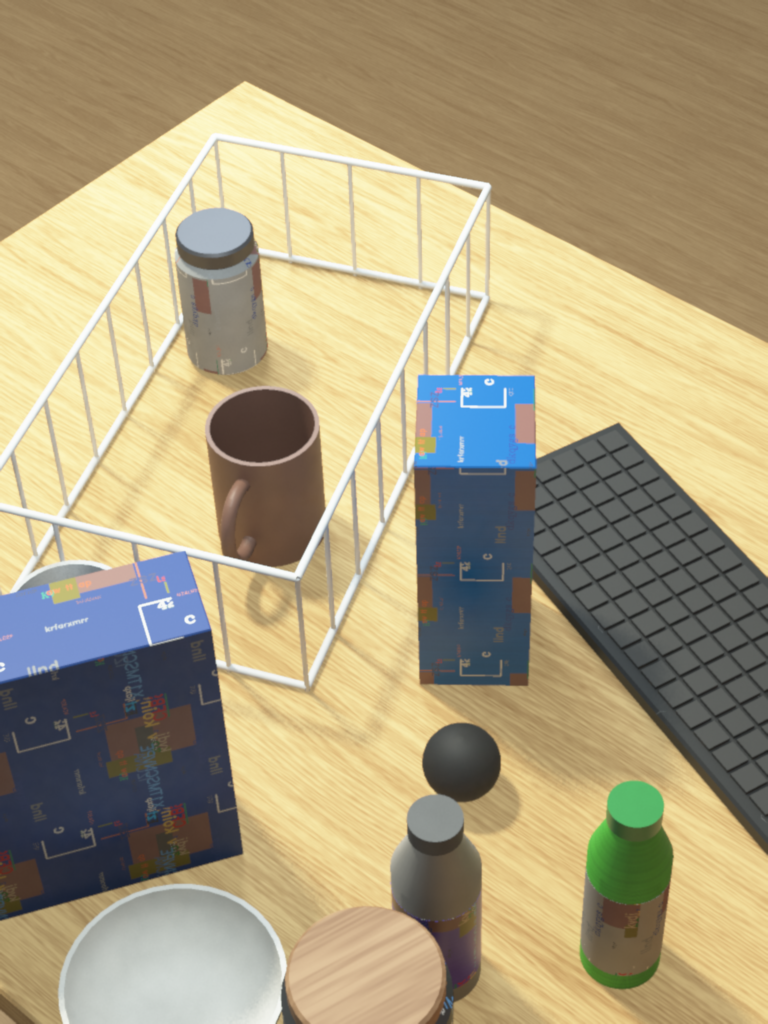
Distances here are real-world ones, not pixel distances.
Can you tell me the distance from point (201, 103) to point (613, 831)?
2.320 meters

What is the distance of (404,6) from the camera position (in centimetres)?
336.6

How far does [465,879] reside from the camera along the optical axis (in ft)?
3.512

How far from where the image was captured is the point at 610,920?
110.1cm

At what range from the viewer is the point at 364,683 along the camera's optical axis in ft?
4.291

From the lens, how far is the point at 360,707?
1.294 meters

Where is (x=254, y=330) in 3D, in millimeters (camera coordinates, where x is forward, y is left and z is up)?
(1490, 96, 134)

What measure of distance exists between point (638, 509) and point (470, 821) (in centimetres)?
27.3

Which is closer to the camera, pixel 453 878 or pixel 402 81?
pixel 453 878

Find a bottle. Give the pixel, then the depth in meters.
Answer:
(626,889), 1.074 meters

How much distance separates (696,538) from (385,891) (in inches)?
13.36

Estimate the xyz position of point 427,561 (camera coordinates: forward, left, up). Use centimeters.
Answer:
(121.8, -2.6, -3.0)

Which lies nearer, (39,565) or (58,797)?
(58,797)

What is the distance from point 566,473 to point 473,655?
19.1 centimetres

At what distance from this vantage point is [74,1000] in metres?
1.121

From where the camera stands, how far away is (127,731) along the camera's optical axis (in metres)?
1.104

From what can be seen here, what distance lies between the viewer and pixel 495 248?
160.8 cm

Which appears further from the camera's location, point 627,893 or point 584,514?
point 584,514

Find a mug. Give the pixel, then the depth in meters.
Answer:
[267,493], 1.327 meters
